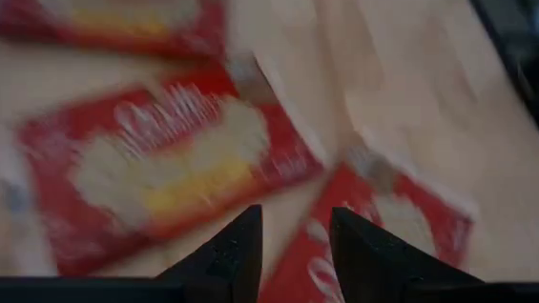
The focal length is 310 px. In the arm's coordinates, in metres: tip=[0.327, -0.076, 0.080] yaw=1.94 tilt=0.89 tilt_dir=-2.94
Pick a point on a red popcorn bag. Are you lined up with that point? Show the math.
Red popcorn bag: pixel (376, 188)
Going straight down, the gripper lands at: (262, 270)
Gap right in the picture ≈ 0.079 m
Gap up in the picture ≈ 0.058 m
Picture right, in the arm's axes = (cos(yaw), sin(yaw)) = (cos(1.94), sin(1.94)) = (-0.361, 0.933)
Picture up, in the arm's axes = (-sin(yaw), cos(yaw)) = (-0.933, -0.361)
Move = gap right * picture right + gap up * picture up = 0.079 * (-0.361, 0.933) + 0.058 * (-0.933, -0.361) = (-0.083, 0.053) m
New position = tip + move = (0.327, -0.076) + (-0.083, 0.053) = (0.244, -0.023) m
Length of the move = sqrt((-0.083)^2 + 0.053^2) = 0.098 m
Lined up (within 0.02 m)? 0.098 >= 0.02, so no
